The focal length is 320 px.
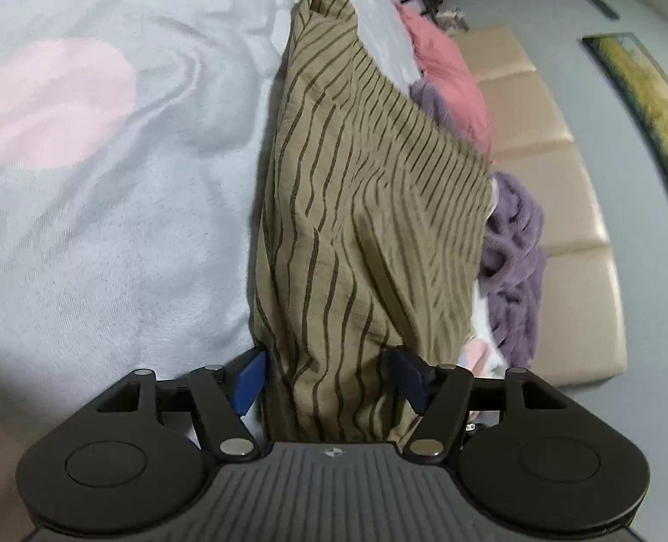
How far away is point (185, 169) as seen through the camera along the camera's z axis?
123 mm

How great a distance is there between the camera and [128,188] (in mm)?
100

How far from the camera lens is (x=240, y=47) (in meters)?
0.16

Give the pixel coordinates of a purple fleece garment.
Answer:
[512, 246]

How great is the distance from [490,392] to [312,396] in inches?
2.99

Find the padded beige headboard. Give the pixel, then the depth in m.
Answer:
(565, 195), 0.932 m

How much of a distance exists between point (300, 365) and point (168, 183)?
0.310ft

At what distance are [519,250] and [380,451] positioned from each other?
65.5 cm

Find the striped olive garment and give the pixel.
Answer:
(366, 212)

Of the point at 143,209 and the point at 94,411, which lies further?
the point at 143,209

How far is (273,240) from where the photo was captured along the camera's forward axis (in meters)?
0.15

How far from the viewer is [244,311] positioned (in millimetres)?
140

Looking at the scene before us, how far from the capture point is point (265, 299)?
0.14 m

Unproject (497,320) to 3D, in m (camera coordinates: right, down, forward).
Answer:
(0.419, 0.125, 0.746)

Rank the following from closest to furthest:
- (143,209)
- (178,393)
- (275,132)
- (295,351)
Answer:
1. (178,393)
2. (143,209)
3. (295,351)
4. (275,132)

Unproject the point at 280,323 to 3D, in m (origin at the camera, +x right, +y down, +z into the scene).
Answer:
(-0.024, 0.023, 0.142)

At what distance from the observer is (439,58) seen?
2.709 ft

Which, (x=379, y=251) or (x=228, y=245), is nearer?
(x=228, y=245)

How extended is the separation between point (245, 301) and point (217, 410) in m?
0.07

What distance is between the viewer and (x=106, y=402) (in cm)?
6.8
